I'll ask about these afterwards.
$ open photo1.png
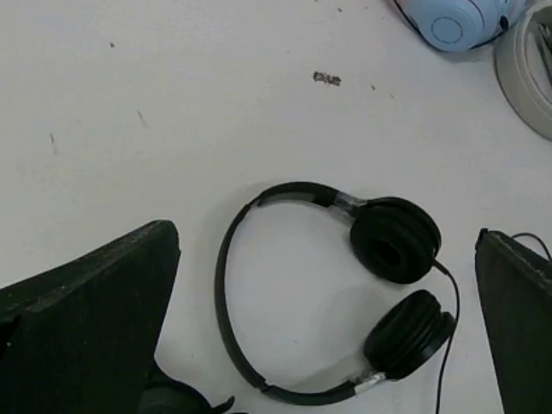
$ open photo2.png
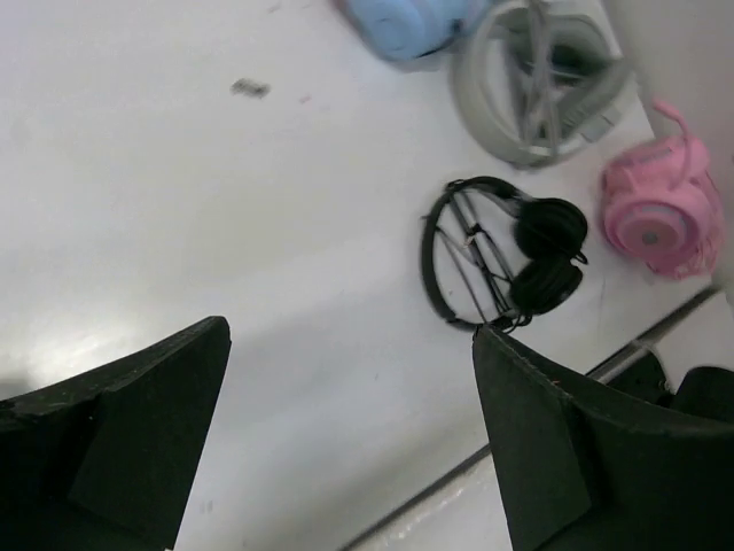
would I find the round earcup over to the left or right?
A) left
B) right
B
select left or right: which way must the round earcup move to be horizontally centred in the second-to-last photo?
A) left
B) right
A
